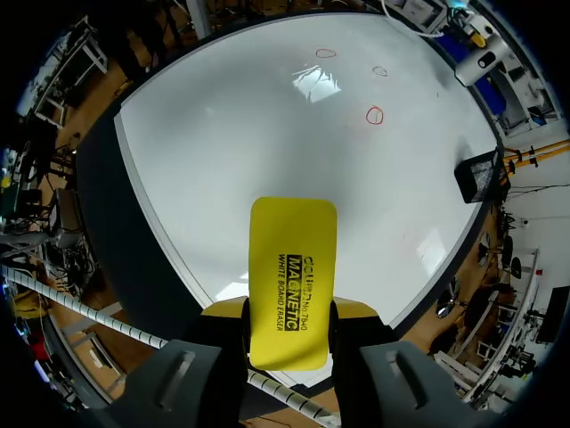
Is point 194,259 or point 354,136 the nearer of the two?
point 194,259

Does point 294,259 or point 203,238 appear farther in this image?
point 203,238

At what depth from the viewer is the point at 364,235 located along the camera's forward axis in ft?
0.72

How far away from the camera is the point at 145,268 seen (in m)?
0.20

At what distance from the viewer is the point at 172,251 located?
19.7cm

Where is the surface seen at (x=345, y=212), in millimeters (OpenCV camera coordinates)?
(66, -7, 218)

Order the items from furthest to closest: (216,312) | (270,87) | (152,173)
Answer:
(270,87), (152,173), (216,312)

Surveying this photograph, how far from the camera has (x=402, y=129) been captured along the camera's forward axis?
0.23 metres

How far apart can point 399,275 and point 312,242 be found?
0.666ft

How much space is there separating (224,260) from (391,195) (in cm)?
22.6

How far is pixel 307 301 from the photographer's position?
8.8cm

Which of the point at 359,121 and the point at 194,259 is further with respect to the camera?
the point at 359,121

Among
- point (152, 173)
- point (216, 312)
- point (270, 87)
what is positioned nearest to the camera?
point (216, 312)

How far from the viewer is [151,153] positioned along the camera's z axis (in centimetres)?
19.9

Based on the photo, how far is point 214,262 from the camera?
20.1cm

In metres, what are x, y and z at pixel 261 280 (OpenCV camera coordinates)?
(-0.014, 0.031, 0.088)

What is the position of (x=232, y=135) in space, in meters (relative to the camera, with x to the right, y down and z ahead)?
(-0.071, -0.104, 0.211)

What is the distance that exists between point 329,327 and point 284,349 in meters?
0.03

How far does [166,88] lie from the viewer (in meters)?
0.21

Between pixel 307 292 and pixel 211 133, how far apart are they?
218mm

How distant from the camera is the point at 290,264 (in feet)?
0.30

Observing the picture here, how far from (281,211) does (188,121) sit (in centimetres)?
21.8

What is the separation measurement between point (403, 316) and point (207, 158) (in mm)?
355
